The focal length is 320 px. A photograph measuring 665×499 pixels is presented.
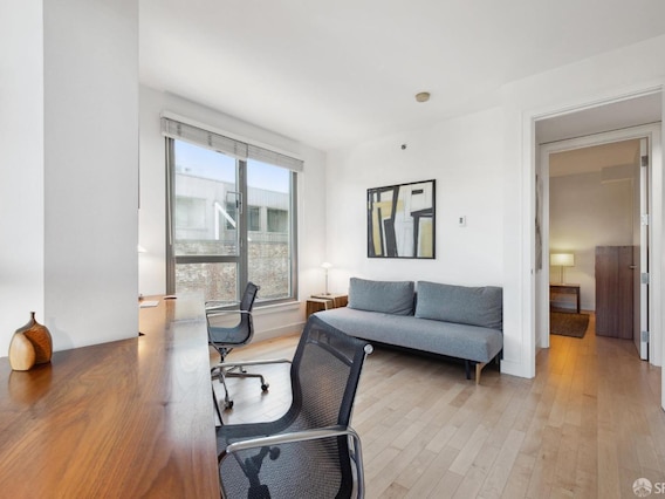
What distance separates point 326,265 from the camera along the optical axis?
4865mm

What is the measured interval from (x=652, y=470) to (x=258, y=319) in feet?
11.8

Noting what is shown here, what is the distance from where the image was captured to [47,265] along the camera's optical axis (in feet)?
4.04

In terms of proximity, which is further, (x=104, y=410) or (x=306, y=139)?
(x=306, y=139)

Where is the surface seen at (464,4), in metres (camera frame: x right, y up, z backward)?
(0.82, 1.52, -2.00)

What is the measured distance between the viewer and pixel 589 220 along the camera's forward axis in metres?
5.74

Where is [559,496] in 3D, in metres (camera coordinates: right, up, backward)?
(1.05, -1.15, -1.49)

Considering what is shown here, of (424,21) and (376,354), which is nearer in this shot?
(424,21)

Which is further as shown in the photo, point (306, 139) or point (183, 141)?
point (306, 139)

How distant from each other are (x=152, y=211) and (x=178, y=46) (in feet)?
4.87

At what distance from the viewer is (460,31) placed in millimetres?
2247

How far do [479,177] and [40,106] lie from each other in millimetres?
3604

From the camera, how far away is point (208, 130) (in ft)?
11.6

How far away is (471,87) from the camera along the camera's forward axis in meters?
3.03

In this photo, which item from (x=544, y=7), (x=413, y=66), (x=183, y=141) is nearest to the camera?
(x=544, y=7)

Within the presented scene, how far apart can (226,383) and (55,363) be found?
1.82 m

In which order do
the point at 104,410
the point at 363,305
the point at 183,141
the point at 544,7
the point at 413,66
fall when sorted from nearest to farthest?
the point at 104,410, the point at 544,7, the point at 413,66, the point at 183,141, the point at 363,305

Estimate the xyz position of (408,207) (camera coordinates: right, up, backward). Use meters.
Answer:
(0.97, 0.53, -4.13)

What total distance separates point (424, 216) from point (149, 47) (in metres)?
3.15

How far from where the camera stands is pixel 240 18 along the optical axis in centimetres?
216

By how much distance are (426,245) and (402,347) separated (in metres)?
1.27

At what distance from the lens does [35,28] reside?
47.9 inches

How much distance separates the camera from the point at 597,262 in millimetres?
4297
